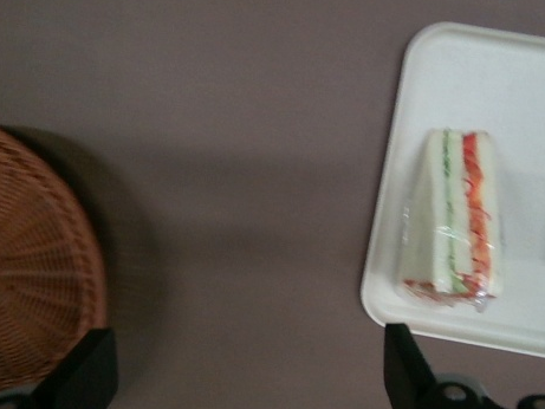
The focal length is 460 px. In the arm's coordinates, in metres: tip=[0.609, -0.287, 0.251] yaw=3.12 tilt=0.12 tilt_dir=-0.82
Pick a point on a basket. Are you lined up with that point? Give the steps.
Basket: at (17, 257)
Going straight down, the gripper lands at: (320, 215)
Error right in the picture ≈ -0.279 m
Error up in the picture ≈ -0.036 m
Picture right, in the arm's axes = (cos(yaw), sin(yaw)) = (cos(3.12), sin(3.12)) = (-1.000, 0.022)
Picture up, in the arm's axes = (-sin(yaw), cos(yaw)) = (-0.022, -1.000)
Move = error right · picture right + error up · picture up = -0.279 · (-1.000, 0.022) + (-0.036) · (-0.022, -1.000) = (0.280, 0.030) m
Target = tip + move = (0.609, -0.287) + (0.280, 0.030) = (0.889, -0.257) m
Length of the move = √(0.280² + 0.030²) = 0.282 m
Lined up (within 0.02 m)? 0.282 ≥ 0.02, so no
